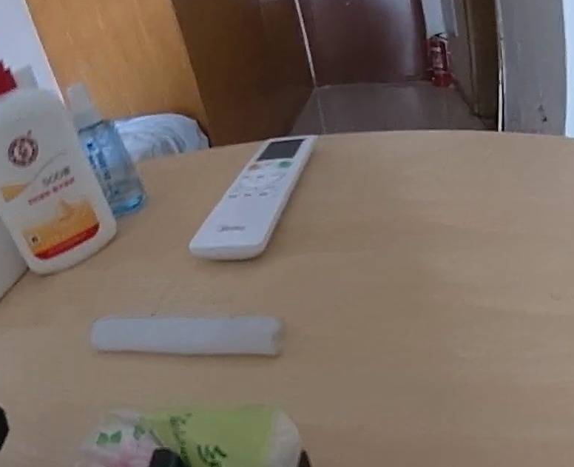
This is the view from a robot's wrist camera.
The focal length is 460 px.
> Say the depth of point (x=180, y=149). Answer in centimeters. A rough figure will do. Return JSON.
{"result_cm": 154}
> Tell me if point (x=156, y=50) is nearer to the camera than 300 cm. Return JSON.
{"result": true}
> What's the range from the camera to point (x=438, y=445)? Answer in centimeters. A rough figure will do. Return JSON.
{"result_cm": 15}
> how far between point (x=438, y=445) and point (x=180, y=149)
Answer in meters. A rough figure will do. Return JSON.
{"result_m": 1.50}
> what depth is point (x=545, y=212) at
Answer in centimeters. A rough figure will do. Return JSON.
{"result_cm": 29}
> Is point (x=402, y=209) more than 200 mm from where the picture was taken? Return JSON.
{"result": true}
